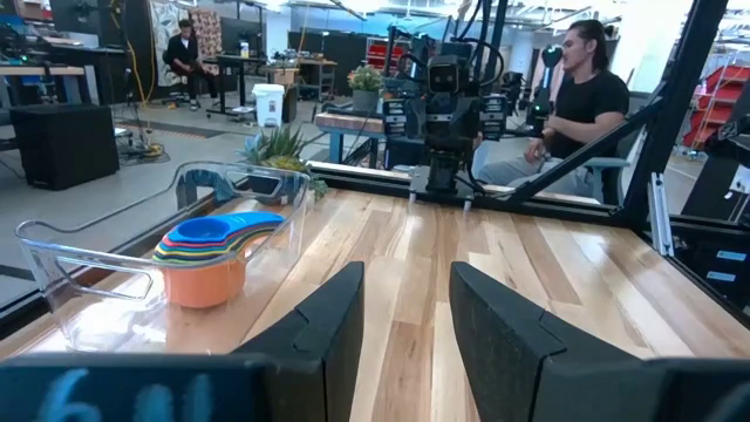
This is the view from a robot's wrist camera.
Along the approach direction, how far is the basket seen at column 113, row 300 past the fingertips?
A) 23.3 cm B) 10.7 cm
A)
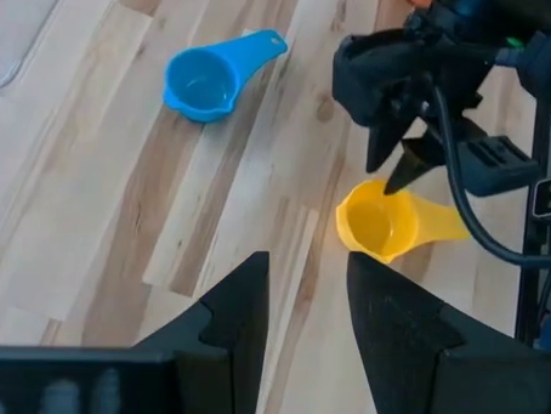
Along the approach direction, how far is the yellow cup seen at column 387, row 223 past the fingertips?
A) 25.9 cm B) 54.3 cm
A)
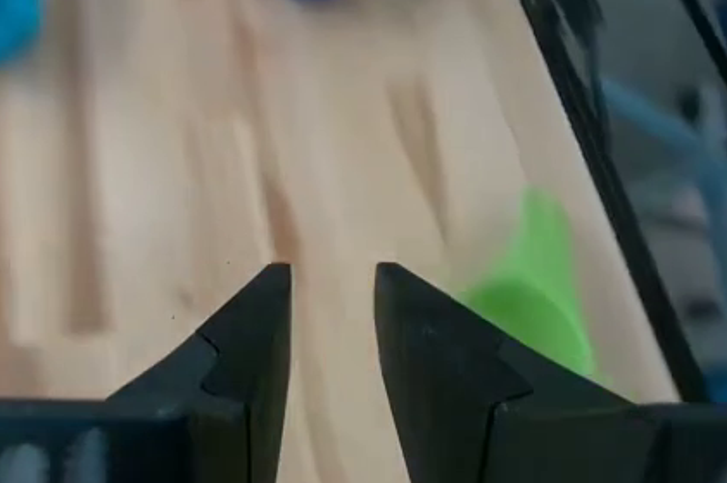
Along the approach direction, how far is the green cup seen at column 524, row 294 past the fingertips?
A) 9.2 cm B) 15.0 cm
B)
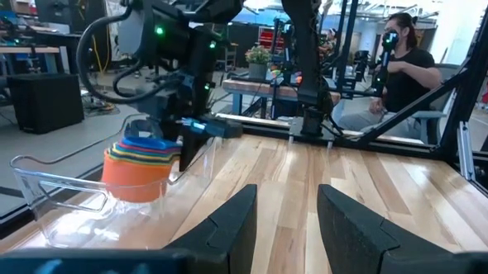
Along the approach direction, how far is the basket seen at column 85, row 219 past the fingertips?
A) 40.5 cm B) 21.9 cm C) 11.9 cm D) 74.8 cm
B)
